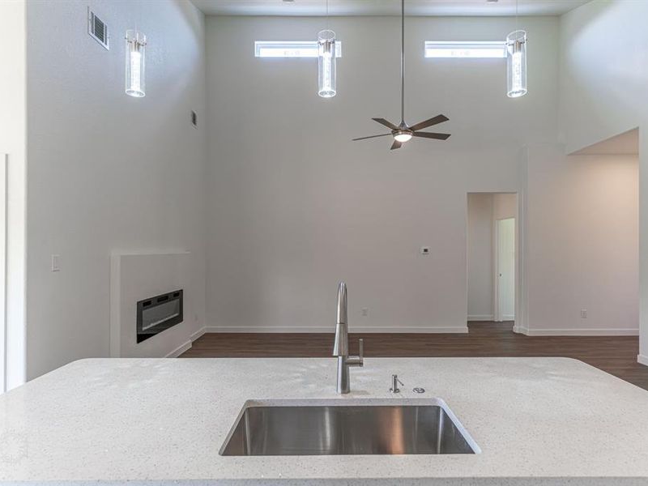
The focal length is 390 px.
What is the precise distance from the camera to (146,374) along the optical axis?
4.77ft

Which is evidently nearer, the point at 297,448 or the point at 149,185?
the point at 297,448

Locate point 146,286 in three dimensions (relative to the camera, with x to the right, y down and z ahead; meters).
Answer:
(-1.75, 0.43, 3.90)

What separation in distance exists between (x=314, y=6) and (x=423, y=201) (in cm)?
325

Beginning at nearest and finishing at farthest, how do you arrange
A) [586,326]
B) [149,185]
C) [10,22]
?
[10,22]
[149,185]
[586,326]

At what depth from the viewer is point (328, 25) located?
5970 millimetres

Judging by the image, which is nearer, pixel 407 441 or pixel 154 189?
pixel 407 441

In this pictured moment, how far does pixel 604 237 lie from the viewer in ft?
18.6

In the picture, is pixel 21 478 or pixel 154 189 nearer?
pixel 21 478

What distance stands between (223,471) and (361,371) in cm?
75

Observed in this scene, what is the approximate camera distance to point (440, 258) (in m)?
5.91

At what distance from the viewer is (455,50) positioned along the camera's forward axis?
19.6ft

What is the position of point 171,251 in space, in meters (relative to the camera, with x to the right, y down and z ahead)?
(-1.80, 0.10, 4.68)

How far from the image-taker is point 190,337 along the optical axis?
5.27 metres

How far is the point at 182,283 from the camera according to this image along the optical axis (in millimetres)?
4882

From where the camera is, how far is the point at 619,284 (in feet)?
18.6

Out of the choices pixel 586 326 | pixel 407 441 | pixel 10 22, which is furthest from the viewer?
pixel 586 326

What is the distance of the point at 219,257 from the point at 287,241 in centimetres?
106

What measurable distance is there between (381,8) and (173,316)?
5.13 metres

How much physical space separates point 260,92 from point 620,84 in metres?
4.81

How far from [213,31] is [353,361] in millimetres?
6214

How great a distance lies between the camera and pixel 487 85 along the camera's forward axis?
5939 mm

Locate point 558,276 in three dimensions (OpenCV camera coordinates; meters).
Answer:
(3.52, 0.50, 5.74)
